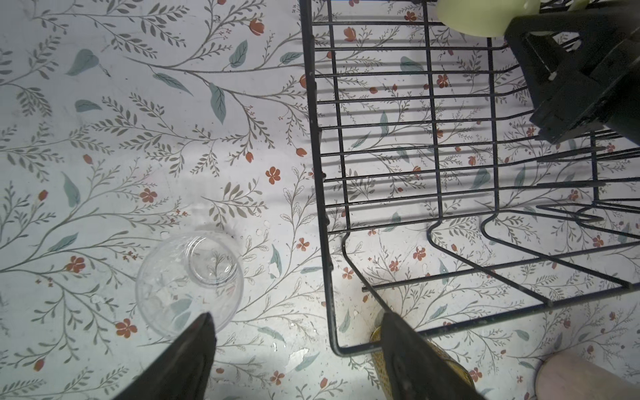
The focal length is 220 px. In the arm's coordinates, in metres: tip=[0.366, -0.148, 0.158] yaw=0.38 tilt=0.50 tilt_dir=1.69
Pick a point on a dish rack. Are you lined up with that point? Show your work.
Dish rack: at (427, 185)
Spot straight below the gripper: (286, 249)
Gap right in the image: about 0.167 m
Gap up in the image: about 0.066 m
Image right, in the arm's axes = (cos(yaw), sin(yaw)) = (cos(0.38), sin(0.38)) = (0.929, 0.371)
Image up, in the arm's axes = (-sin(yaw), cos(yaw)) = (-0.371, 0.929)
Move = gap right * image right + gap up * image up = 0.167 * (0.929, 0.371) + 0.066 * (-0.371, 0.929) = (0.131, 0.123) m
Goal = tip + move = (0.366, -0.148) + (0.131, 0.123) = (0.497, -0.025) m
Length of the move = sqrt(0.131^2 + 0.123^2) = 0.180 m
Lined up (within 0.02 m)? 0.180 >= 0.02, so no
